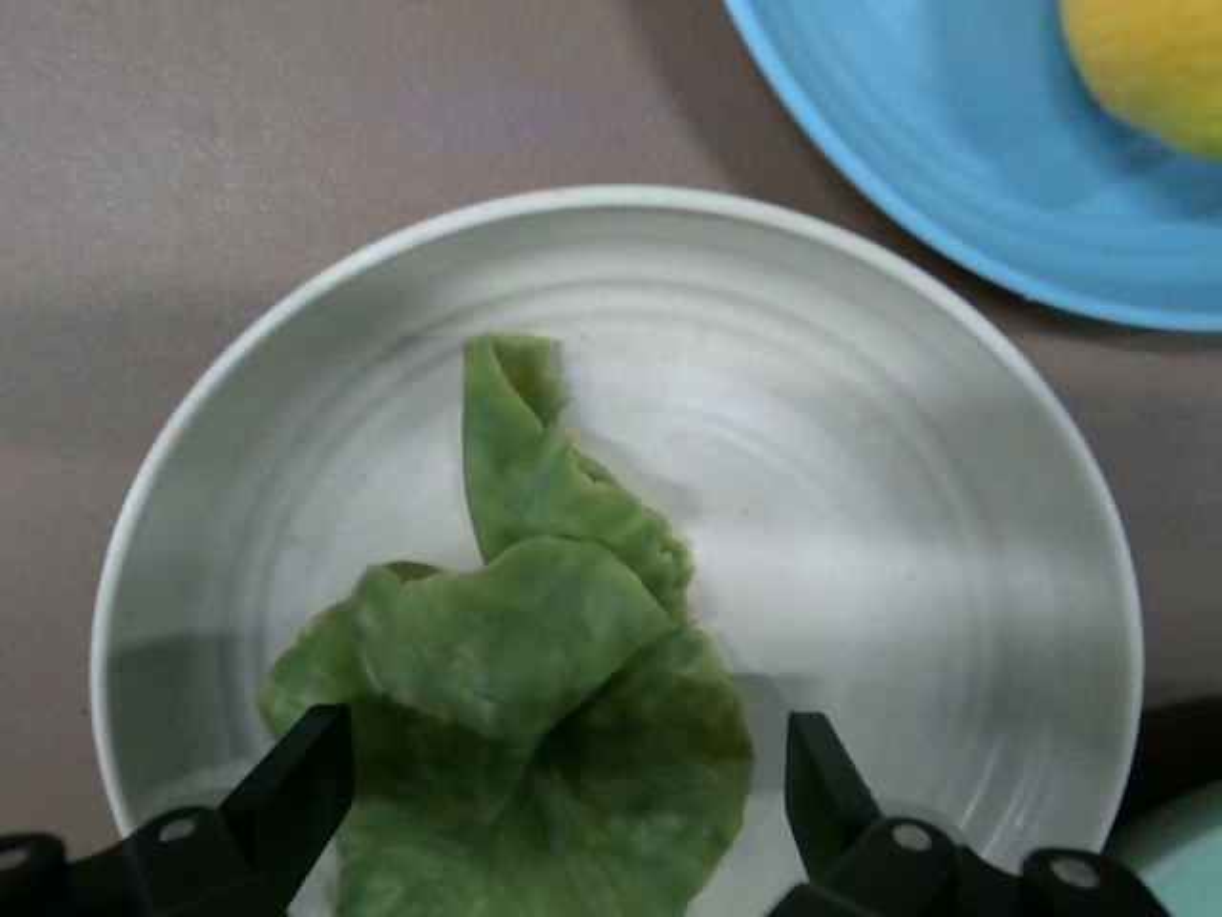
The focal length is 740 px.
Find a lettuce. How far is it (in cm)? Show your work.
Position in the image: (537, 709)
Opposite edges: (274, 734), (686, 589)
Apparent span = √((686 - 274)² + (734 - 589)²) = 437 px
True span ≈ 8.9 cm
Distance from the camera = focal length · true span / apparent span = 740 · 8.9 / 437 = 15.1 cm
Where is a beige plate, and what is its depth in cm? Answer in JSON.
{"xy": [955, 497], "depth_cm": 14.5}
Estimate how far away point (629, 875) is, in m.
0.157
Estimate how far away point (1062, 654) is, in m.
0.144
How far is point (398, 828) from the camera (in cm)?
15.3
